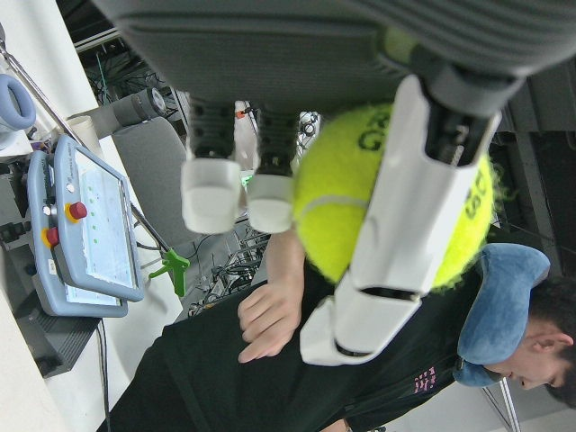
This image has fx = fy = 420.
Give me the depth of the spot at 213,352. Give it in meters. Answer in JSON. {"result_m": 0.857}
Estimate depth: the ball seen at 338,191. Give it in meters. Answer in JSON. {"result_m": 0.104}
